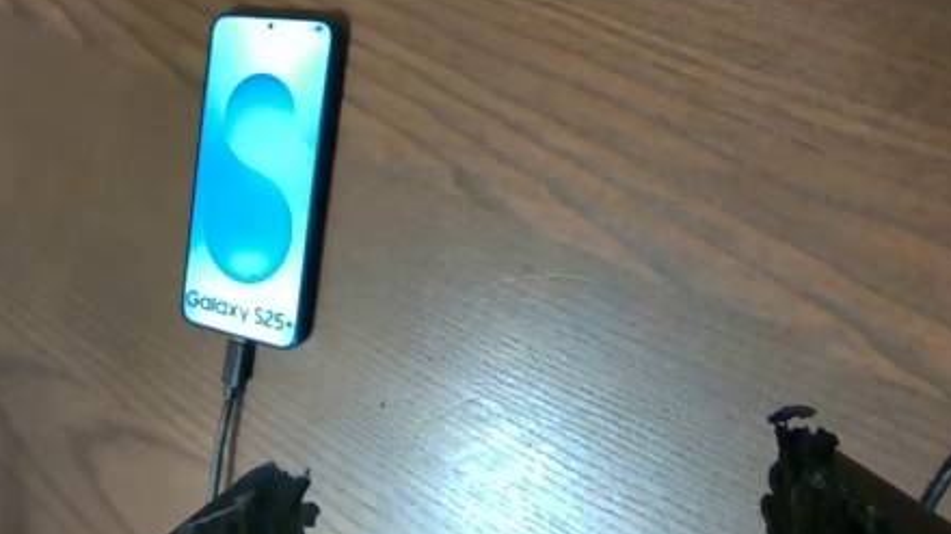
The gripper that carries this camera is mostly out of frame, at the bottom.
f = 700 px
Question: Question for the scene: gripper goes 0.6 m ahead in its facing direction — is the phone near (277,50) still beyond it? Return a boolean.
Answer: False

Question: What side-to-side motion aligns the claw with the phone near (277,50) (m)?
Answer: Left by 0.110 m.

